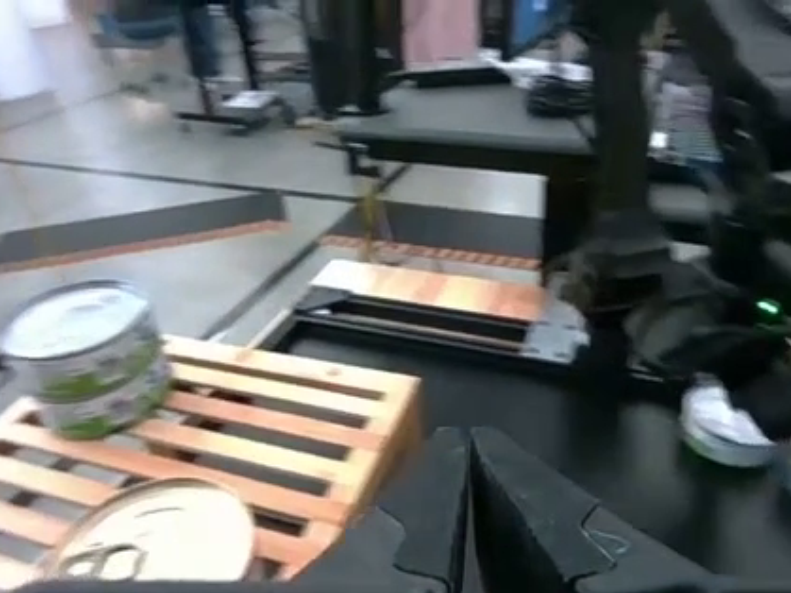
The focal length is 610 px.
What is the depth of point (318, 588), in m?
0.034
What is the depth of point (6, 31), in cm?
478.6
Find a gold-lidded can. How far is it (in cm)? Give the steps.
Position in the image: (168, 531)
Edge pixels: (72, 529), (253, 529)
Size in pixels = 253 - 72 = 181 px
Physical size: about 8.0 cm
Depth = focal length * physical size / size in pixels = 610 * 8.0 / 181 = 27.0 cm
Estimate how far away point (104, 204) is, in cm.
330.2
